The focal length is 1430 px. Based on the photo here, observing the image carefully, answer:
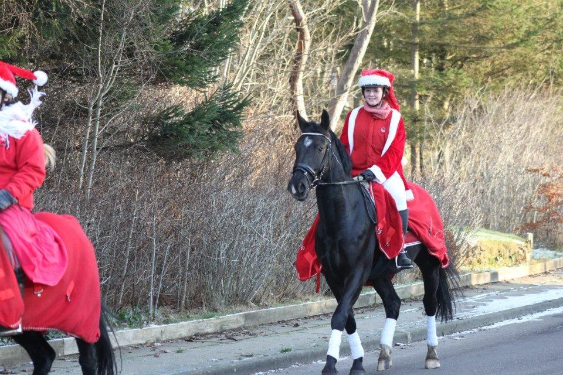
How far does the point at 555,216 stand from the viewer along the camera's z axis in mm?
36235

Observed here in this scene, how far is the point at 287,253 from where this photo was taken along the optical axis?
2086cm

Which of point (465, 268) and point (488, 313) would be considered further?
point (465, 268)

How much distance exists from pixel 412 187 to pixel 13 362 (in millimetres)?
4689

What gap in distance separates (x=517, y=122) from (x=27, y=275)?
33384mm

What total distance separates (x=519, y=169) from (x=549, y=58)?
1911 centimetres

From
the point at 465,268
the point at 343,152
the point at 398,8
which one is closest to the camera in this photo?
the point at 343,152

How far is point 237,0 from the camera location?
66.7ft

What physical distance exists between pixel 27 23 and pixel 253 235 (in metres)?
4.44

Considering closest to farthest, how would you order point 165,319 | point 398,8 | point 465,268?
point 165,319, point 465,268, point 398,8

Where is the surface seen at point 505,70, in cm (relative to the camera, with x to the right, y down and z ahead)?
(876, -457, 5597)

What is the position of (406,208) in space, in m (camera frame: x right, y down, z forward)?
(1.25, 0.21, 14.36)

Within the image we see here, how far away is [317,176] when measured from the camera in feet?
41.7

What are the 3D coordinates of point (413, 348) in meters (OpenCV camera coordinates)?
(1.57, 1.92, 17.09)

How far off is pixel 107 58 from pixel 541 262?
15.3 m

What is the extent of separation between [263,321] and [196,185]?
2.00 m

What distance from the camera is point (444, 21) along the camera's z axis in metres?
52.6

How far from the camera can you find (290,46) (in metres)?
46.9

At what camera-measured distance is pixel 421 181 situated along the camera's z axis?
27383 millimetres

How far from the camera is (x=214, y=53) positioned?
19.9 meters

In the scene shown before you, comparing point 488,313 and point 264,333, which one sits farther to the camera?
point 488,313

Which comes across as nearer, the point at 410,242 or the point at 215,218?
the point at 410,242

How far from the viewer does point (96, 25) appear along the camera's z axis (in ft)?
60.2
